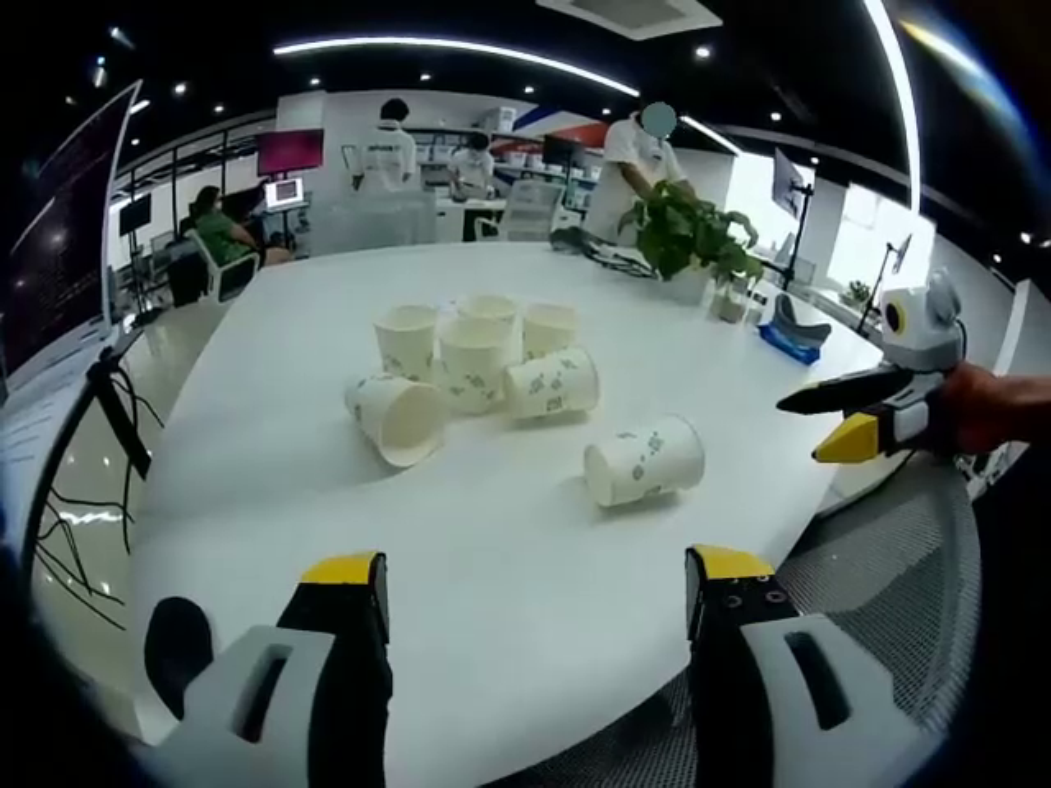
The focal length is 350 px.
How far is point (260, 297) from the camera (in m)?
0.583
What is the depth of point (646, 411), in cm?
40.0
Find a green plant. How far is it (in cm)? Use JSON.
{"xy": [683, 230], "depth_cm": 68.9}
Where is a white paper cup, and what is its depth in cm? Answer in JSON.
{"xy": [549, 327], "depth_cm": 36.9}
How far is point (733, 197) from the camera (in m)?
4.142
